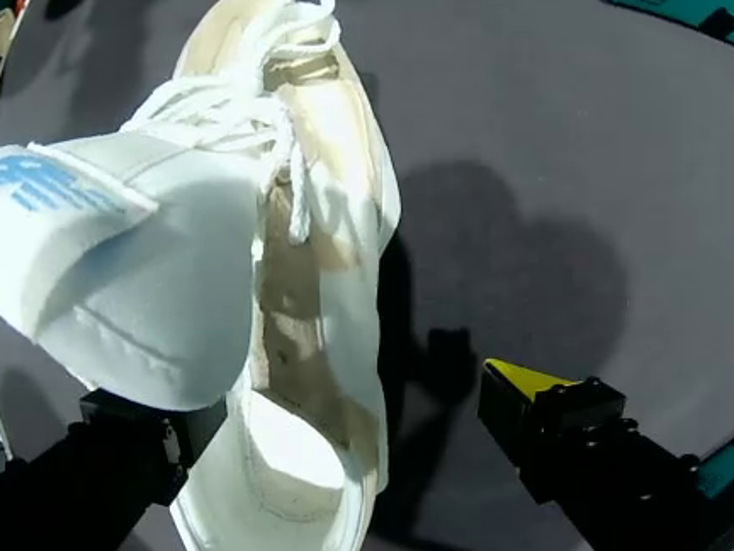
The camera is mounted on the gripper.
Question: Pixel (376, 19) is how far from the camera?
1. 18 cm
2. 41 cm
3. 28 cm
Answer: 1

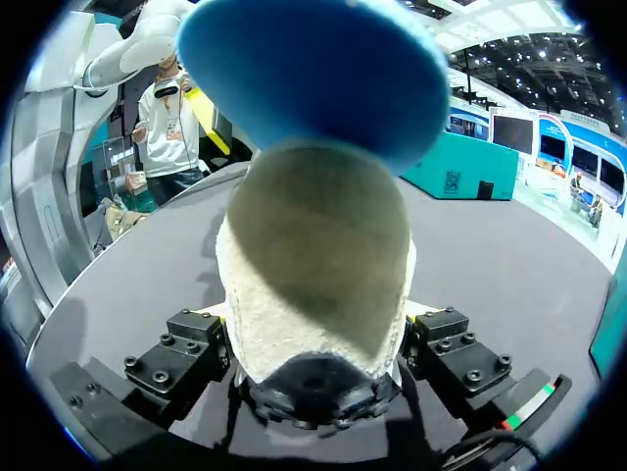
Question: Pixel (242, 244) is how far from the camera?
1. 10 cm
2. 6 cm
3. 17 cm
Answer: 2

